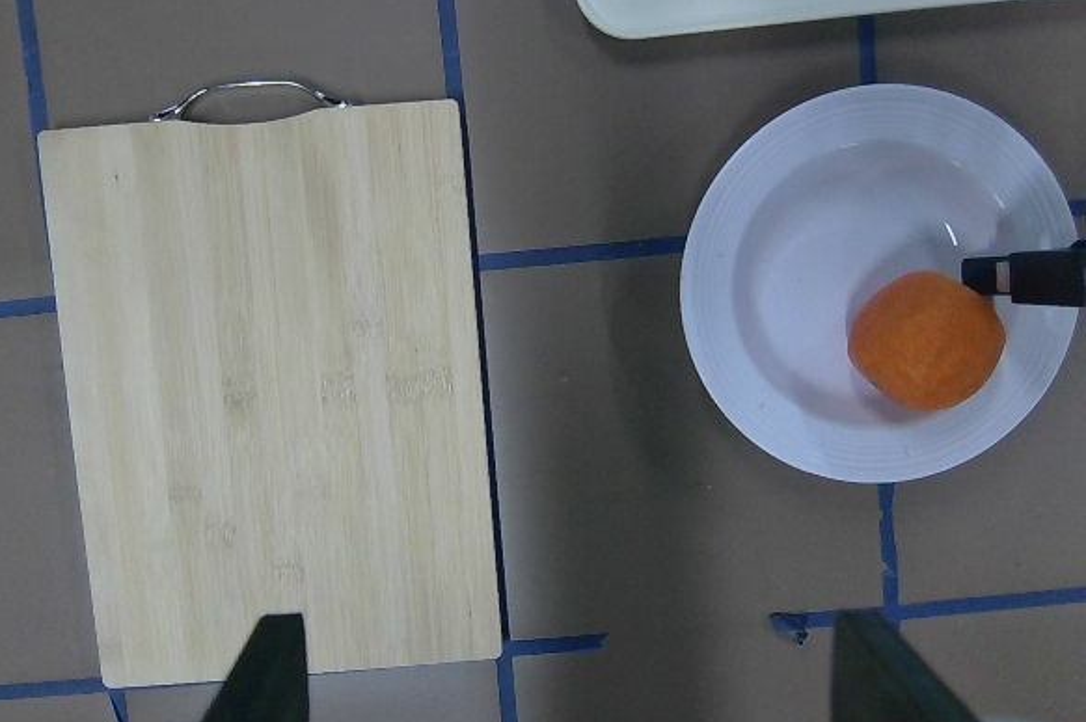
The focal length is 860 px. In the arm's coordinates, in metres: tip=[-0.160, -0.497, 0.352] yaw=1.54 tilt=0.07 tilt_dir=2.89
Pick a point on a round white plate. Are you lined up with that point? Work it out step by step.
Round white plate: pixel (872, 183)
Going straight down, the gripper lands at: (512, 394)
Error right in the image ≈ 0.209 m
Error up in the image ≈ 0.120 m
Image right, in the arm's axes = (cos(yaw), sin(yaw)) = (cos(1.54), sin(1.54)) = (0.031, 1.000)
Image up, in the arm's axes = (-sin(yaw), cos(yaw)) = (-1.000, 0.031)
Move = error right × image right + error up × image up = 0.209 × (0.031, 1.000) + 0.120 × (-1.000, 0.031) = (-0.114, 0.213) m
New position = tip + move = (-0.160, -0.497) + (-0.114, 0.213) = (-0.274, -0.284) m
Length of the move = √((-0.114)² + 0.213²) = 0.242 m
Lined up (within 0.02 m)? 0.242 ≥ 0.02, so no
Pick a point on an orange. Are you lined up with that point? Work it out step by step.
Orange: pixel (926, 339)
Going straight down, the gripper lands at: (512, 394)
Error right in the image ≈ 0.219 m
Error up in the image ≈ 0.032 m
Image right, in the arm's axes = (cos(yaw), sin(yaw)) = (cos(1.54), sin(1.54)) = (0.031, 1.000)
Image up, in the arm's axes = (-sin(yaw), cos(yaw)) = (-1.000, 0.031)
Move = error right × image right + error up × image up = 0.219 × (0.031, 1.000) + 0.032 × (-1.000, 0.031) = (-0.025, 0.220) m
New position = tip + move = (-0.160, -0.497) + (-0.025, 0.220) = (-0.185, -0.277) m
Length of the move = √((-0.025)² + 0.220²) = 0.221 m
Lined up (within 0.02 m)? 0.221 ≥ 0.02, so no
